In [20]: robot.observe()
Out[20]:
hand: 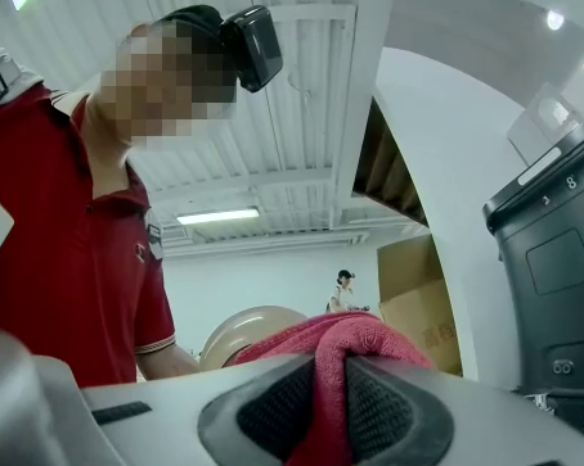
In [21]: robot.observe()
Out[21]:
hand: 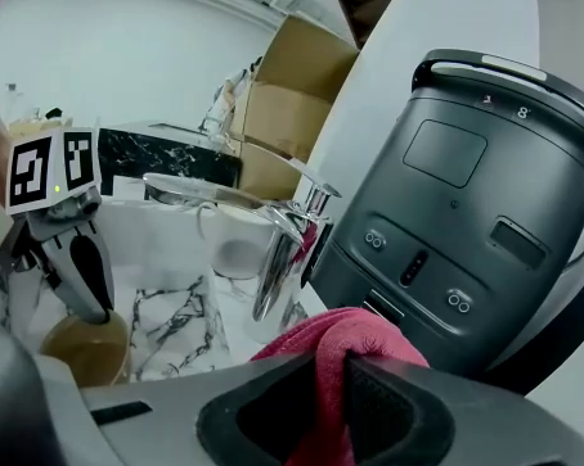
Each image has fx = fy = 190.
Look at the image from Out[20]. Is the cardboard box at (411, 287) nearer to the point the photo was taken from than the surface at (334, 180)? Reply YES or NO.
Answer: YES
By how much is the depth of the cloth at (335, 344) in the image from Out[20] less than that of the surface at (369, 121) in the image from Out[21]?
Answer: 52 centimeters
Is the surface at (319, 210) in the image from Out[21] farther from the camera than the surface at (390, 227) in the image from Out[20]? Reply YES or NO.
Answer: NO
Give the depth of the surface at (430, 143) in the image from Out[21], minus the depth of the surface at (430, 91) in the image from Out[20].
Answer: -76 centimeters
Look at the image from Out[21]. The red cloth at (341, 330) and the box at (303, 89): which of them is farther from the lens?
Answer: the box
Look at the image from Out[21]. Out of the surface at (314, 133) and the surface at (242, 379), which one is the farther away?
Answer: the surface at (314, 133)
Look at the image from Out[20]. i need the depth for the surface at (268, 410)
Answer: roughly 6 centimeters
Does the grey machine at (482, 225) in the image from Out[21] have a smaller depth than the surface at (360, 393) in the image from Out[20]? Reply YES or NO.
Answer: NO
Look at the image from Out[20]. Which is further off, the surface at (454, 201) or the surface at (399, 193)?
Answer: the surface at (399, 193)
